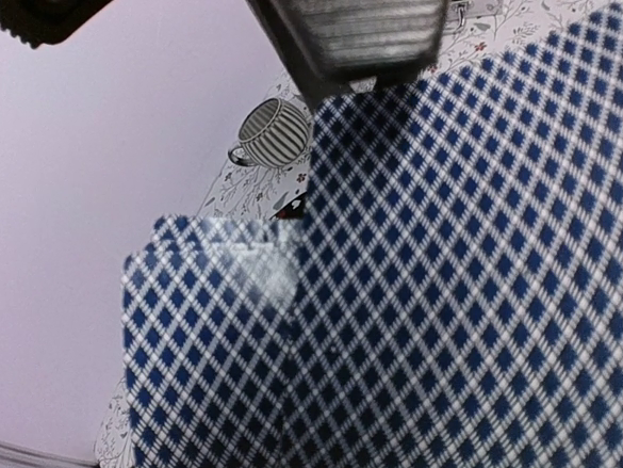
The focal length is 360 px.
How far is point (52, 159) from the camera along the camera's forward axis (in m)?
0.459

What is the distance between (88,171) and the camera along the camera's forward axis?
0.505 metres

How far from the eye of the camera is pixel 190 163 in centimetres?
63.2

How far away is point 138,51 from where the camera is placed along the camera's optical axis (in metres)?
0.523

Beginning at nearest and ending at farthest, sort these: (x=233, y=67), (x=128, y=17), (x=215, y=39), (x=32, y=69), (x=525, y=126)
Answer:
(x=525, y=126)
(x=32, y=69)
(x=128, y=17)
(x=215, y=39)
(x=233, y=67)

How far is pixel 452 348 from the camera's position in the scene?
0.147ft

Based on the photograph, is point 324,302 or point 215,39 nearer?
point 324,302

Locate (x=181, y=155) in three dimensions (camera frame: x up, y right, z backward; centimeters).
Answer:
(14.2, -23.5, -61.8)

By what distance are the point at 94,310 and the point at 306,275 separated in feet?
2.031

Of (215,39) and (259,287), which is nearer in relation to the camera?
(259,287)

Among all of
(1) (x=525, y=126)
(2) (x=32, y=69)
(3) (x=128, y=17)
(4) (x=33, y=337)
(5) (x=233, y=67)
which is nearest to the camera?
(1) (x=525, y=126)

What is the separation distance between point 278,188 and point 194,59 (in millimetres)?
314

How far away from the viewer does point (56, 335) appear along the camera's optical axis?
0.493 metres

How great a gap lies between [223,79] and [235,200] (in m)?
0.257

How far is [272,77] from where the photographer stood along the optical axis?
72.7 cm

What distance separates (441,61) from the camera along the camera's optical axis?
44.4 cm

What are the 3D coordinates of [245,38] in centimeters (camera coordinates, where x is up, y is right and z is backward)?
(40.0, -13.4, -66.4)

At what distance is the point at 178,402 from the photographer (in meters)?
0.051

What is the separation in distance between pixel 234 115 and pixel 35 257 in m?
0.452

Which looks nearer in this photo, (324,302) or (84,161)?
(324,302)

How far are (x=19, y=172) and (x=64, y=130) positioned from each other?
9.8 centimetres

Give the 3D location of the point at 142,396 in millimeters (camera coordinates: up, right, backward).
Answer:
(-26, -27, -51)

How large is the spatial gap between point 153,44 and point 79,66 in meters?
0.141
